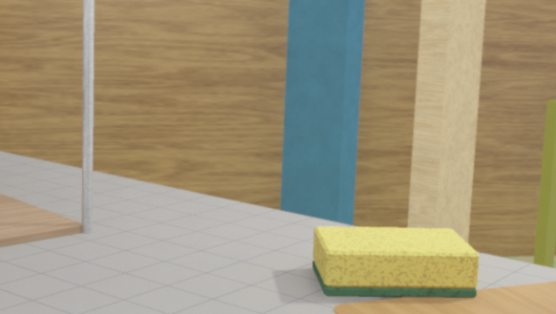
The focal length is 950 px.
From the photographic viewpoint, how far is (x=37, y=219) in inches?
30.39

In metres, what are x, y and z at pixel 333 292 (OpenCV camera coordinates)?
(0.037, 0.089, 0.628)

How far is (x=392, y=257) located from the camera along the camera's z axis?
2.058ft

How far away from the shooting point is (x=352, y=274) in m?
0.627

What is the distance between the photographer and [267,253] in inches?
28.59

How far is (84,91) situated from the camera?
741 mm

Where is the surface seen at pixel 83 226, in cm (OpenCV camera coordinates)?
(-15.5, 5.6, 76.0)

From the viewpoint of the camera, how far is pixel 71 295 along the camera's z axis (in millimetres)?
611

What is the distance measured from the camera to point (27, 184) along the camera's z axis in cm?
93.1

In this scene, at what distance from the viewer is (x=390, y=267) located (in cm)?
62.9

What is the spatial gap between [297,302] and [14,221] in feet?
0.887

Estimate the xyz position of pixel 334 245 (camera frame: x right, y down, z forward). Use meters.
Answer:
(0.038, 0.059, 0.637)

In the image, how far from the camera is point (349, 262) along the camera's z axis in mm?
625
